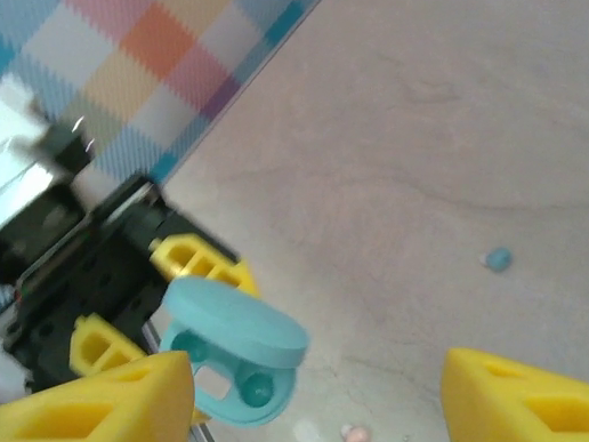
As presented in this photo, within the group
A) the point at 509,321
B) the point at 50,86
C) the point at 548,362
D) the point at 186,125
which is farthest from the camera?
the point at 186,125

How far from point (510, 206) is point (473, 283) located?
0.274ft

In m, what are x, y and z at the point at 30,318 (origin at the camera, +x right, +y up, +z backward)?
(-0.109, -0.040, -0.189)

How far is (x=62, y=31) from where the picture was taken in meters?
0.60

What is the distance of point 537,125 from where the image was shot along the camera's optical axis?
43.6 centimetres

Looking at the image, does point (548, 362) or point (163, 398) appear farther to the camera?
point (548, 362)

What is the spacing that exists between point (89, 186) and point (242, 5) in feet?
1.27

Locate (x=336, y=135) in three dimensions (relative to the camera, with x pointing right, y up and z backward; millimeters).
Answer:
(54, 110, -573)

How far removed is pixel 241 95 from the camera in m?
0.72

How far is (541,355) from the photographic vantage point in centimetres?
36.2

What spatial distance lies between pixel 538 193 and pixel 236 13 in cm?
54.9

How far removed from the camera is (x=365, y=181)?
521 mm

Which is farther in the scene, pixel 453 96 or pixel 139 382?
pixel 453 96

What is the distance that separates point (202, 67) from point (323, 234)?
39.4 centimetres

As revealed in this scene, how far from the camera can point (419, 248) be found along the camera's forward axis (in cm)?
45.3

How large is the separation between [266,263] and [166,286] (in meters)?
0.31

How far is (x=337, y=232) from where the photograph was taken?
0.51 meters

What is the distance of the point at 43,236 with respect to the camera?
0.607 feet

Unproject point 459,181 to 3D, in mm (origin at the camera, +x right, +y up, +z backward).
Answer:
(171, 42, -458)

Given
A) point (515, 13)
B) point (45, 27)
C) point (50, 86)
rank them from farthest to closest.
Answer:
point (50, 86)
point (45, 27)
point (515, 13)

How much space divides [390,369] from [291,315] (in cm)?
12.8

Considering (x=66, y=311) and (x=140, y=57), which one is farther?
(x=140, y=57)

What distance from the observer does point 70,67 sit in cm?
62.7
